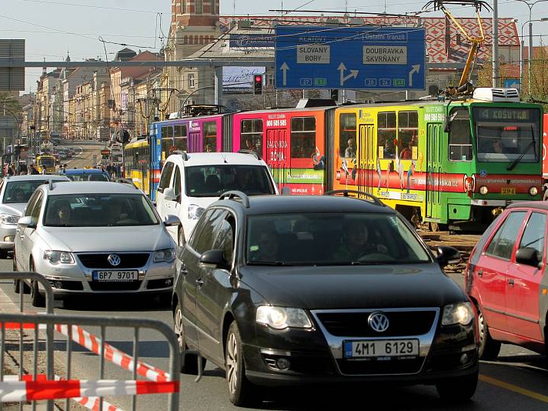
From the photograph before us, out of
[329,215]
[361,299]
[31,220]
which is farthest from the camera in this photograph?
[31,220]

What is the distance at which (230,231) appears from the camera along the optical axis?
28.6ft

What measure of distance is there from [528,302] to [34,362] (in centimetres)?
459

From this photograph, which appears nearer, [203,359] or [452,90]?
[203,359]

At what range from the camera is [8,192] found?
78.1 ft

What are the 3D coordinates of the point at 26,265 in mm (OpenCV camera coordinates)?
(-3156, 761, 14790)

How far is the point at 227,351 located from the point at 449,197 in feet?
59.3

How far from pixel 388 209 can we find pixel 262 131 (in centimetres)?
2541

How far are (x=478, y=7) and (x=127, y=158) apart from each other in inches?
1032

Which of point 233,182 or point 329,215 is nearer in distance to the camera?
point 329,215

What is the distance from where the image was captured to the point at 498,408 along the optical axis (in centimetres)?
785

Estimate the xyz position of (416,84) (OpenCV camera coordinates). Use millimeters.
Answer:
(5782, -4936, 47126)

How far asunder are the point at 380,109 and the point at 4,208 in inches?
393

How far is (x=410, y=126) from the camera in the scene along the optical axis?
1053 inches

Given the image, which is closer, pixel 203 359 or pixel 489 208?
pixel 203 359

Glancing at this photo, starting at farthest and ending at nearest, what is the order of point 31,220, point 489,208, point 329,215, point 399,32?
point 399,32
point 489,208
point 31,220
point 329,215

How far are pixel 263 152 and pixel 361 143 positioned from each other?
5.42 meters

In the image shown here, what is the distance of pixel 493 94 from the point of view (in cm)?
2535

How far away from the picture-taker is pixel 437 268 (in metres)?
8.28

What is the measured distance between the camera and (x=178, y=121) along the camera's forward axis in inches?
1573

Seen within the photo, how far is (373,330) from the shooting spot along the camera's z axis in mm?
7298

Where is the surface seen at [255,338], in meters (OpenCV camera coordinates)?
(-0.12, 0.86, 7.48)

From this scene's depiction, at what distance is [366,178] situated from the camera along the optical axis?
29066mm
